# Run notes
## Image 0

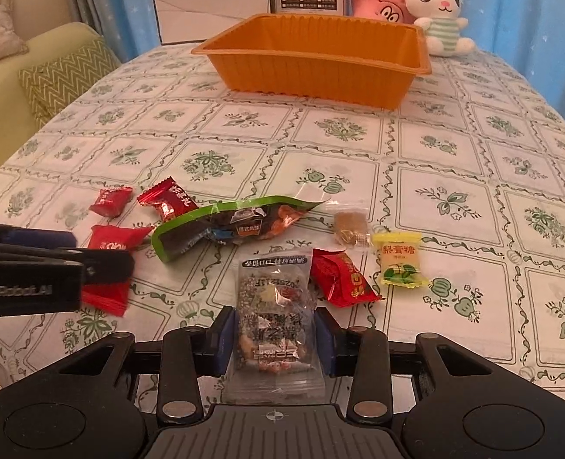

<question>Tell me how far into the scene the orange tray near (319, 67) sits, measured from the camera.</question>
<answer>318 mm.</answer>
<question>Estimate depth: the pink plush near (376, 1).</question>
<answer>497 mm.</answer>
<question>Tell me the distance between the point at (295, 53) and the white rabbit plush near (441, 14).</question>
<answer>377 mm.</answer>
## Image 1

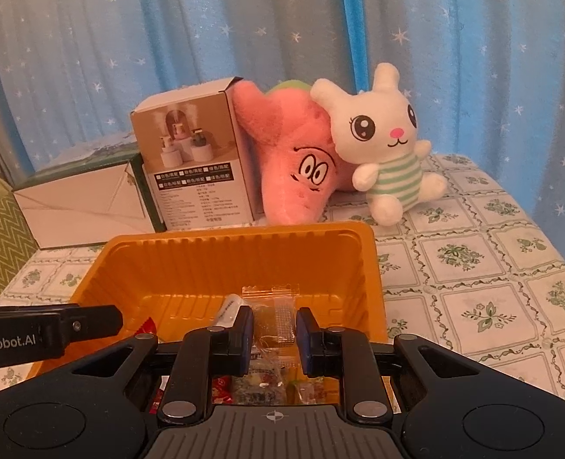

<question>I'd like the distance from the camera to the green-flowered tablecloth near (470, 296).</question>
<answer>276 mm.</answer>
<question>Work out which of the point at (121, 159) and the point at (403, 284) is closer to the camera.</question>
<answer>The point at (403, 284).</answer>
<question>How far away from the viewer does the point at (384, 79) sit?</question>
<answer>375 mm.</answer>
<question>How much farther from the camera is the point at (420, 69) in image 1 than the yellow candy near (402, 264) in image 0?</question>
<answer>296 mm.</answer>
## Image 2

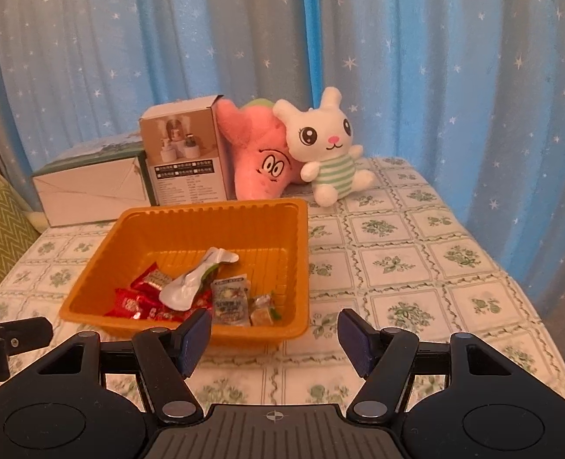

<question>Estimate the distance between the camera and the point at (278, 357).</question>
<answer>315 mm.</answer>
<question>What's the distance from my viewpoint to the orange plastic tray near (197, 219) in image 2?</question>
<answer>447 mm.</answer>
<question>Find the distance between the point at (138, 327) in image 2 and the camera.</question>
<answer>280 mm.</answer>
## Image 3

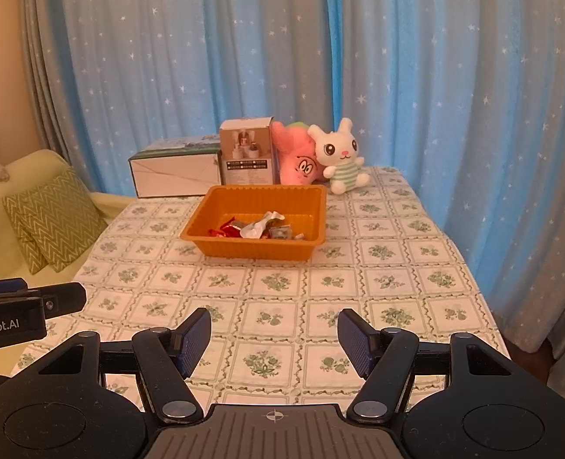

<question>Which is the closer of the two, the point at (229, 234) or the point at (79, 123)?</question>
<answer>The point at (229, 234).</answer>
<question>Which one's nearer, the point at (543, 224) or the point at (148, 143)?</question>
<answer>The point at (543, 224).</answer>
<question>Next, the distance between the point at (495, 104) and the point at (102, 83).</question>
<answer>1571 mm.</answer>
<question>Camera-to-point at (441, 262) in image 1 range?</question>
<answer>322 mm.</answer>
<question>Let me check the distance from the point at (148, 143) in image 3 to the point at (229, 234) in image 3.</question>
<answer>876 mm.</answer>
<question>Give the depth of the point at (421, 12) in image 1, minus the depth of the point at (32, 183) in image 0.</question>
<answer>124 mm.</answer>
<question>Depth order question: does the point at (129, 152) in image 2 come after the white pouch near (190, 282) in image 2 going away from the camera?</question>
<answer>Yes.</answer>
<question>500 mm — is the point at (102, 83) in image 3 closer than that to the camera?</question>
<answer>No.</answer>
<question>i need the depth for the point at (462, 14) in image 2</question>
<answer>533 mm.</answer>
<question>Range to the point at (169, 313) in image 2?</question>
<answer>357 mm.</answer>
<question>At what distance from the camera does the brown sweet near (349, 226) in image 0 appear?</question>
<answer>209 mm.</answer>
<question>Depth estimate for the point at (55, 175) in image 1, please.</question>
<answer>410 mm.</answer>
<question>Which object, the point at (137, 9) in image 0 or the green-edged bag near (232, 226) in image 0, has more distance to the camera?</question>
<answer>The point at (137, 9) in image 0.</answer>
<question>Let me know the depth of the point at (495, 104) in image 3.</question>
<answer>791 mm.</answer>
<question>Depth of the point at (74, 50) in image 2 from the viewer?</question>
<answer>759 mm.</answer>
